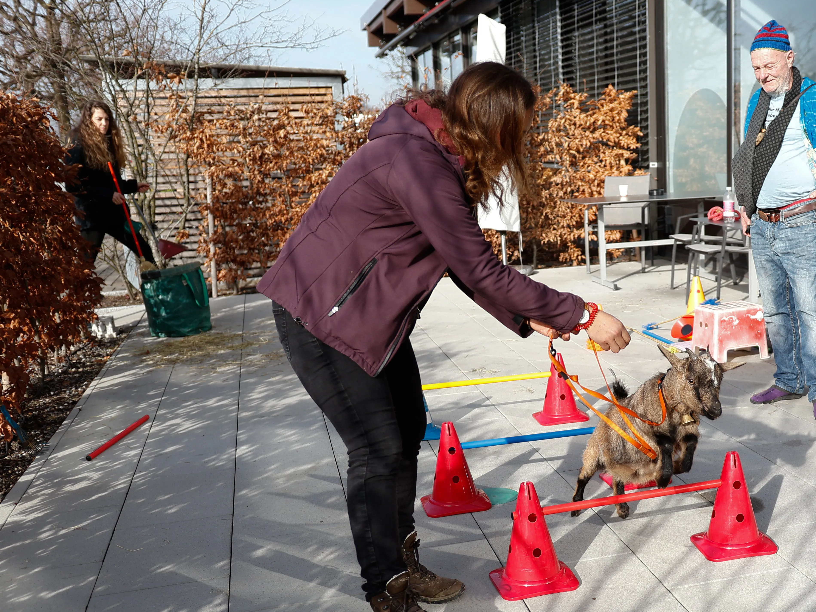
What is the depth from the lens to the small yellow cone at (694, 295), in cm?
632.0
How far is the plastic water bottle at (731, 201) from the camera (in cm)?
750.0
